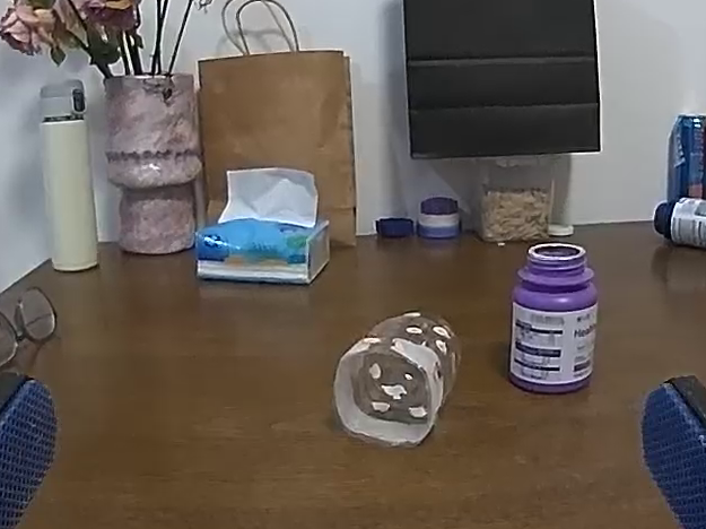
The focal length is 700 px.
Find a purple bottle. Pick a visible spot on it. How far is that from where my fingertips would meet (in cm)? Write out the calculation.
Where the fingertips would meet: pixel (344, 358), depth ~ 13.1 cm
Purple bottle: pixel (555, 292), depth ~ 46.1 cm
Ahead = object depth - fingertip depth = 46.1 - 13.1 = 33.0 cm
Right of the fingertips ~ 14.5 cm
Down from the fingertips ~ 4.5 cm
Distance = sqrt(ahead**2 + right**2 + down**2) = sqrt(33.0**2 + 14.5**2 + 4.5**2) = 36.3 cm
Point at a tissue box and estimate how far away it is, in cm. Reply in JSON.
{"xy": [247, 250], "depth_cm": 76.2}
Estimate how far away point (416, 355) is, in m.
0.408
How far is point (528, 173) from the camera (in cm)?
93.2
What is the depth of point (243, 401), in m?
0.475
